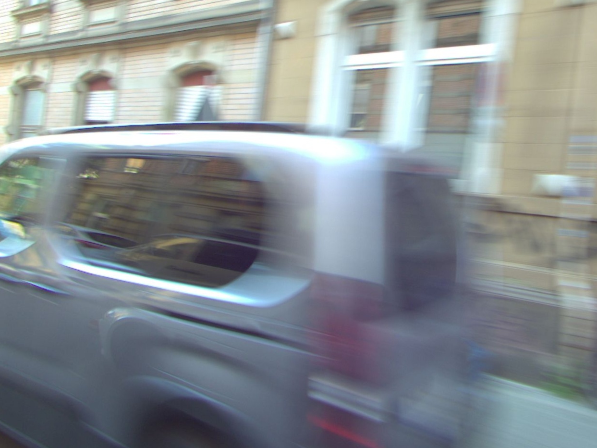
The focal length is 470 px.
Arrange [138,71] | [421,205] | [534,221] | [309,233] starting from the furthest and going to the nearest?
[138,71] > [534,221] > [421,205] > [309,233]

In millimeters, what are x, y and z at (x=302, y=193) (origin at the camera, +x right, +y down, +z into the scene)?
(16, -102, 1666)

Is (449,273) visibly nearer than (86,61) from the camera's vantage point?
Yes

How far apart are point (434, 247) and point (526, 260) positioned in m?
3.07

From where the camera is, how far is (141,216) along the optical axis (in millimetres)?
2126

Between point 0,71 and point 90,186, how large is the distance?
12.0 metres

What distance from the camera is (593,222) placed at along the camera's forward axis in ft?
13.9

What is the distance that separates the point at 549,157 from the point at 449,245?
3.02 m

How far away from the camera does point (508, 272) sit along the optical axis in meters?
4.56

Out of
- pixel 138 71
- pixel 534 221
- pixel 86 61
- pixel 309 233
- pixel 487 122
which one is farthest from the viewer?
pixel 86 61

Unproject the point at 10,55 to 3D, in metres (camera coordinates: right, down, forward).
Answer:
(-6.33, -3.61, 11.58)

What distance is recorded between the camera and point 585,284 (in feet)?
13.9

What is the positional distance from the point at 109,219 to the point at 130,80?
7.03 metres

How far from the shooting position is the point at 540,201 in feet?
14.5

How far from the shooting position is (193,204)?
195cm

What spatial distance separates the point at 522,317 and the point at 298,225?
352 cm

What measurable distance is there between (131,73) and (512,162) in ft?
23.3

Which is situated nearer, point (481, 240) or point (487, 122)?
point (481, 240)

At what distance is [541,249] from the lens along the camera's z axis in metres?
4.39

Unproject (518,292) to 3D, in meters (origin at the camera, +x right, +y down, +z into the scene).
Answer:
(2.16, 0.66, 4.42)

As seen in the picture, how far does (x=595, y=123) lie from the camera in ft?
14.1

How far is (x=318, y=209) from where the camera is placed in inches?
57.9

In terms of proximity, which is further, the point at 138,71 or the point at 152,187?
the point at 138,71
